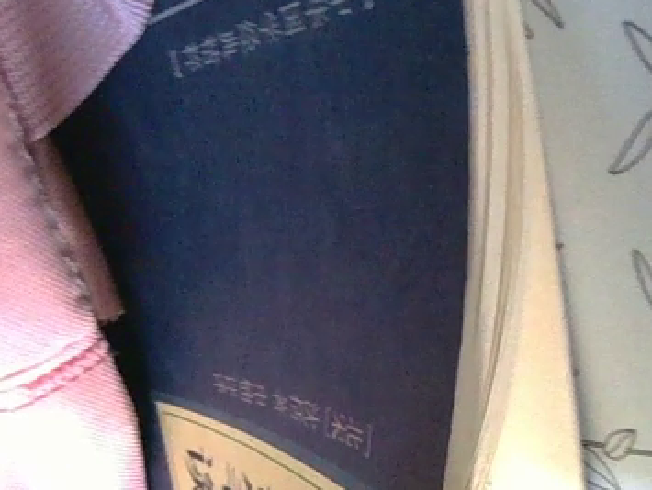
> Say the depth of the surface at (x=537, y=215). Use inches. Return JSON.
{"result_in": 3.5}
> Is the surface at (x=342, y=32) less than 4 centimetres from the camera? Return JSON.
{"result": false}
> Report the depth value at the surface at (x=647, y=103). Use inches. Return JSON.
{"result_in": 3.2}
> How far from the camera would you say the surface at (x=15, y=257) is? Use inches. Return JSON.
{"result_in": 5.0}
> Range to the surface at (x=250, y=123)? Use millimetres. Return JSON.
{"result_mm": 113}
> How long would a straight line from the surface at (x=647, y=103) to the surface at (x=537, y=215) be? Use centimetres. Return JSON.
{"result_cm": 1.8}
